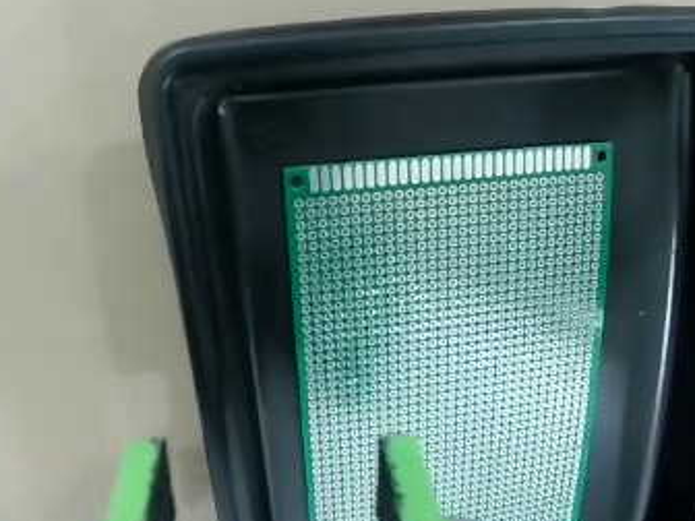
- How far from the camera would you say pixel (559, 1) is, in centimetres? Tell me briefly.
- Pixel (559, 1) sits 16.3 centimetres from the camera.
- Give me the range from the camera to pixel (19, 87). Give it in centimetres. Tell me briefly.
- Looking through the camera, pixel (19, 87) is about 14.8 centimetres away.
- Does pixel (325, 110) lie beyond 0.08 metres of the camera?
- Yep.
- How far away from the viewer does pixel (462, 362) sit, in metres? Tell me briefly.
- The depth of pixel (462, 362) is 0.186 metres.
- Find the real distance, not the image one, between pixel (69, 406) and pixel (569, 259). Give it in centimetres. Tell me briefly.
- The vector from pixel (69, 406) to pixel (569, 259) has a length of 13.0 centimetres.
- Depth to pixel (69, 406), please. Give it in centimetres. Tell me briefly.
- Looking through the camera, pixel (69, 406) is about 17.3 centimetres away.
